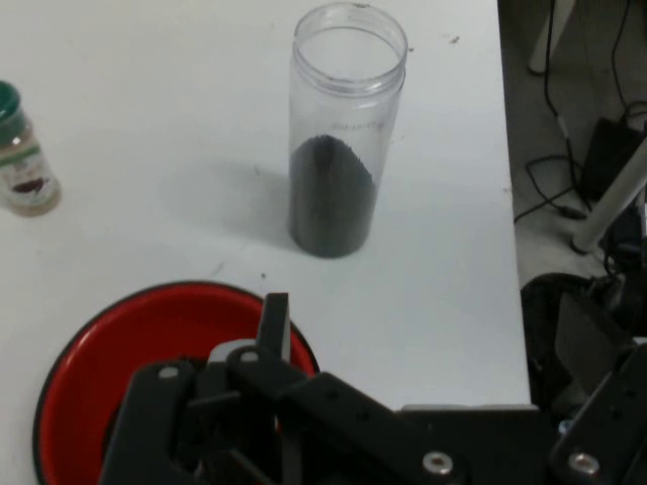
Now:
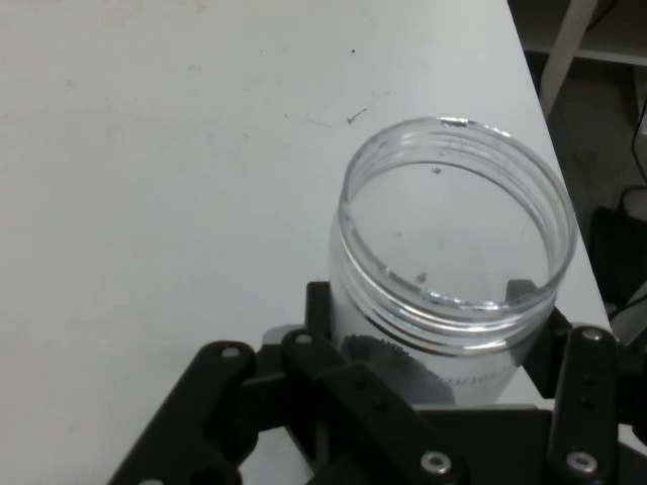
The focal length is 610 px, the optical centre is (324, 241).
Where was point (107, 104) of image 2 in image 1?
out of view
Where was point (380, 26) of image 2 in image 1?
out of view
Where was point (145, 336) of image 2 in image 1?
[201, 148]
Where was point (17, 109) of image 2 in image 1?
out of view
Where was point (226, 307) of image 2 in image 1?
[253, 135]
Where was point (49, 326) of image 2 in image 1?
[142, 139]
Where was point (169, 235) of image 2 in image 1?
[217, 89]
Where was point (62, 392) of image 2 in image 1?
[151, 175]
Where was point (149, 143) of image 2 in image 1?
[205, 26]
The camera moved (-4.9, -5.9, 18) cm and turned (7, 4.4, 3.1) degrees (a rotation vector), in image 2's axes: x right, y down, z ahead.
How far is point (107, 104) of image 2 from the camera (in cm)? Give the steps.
In image 1: out of view, so can't triangulate
Estimated depth ≈ 42.6 cm
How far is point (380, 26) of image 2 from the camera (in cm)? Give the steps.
In image 1: out of view, so can't triangulate
Estimated depth ≈ 50.7 cm
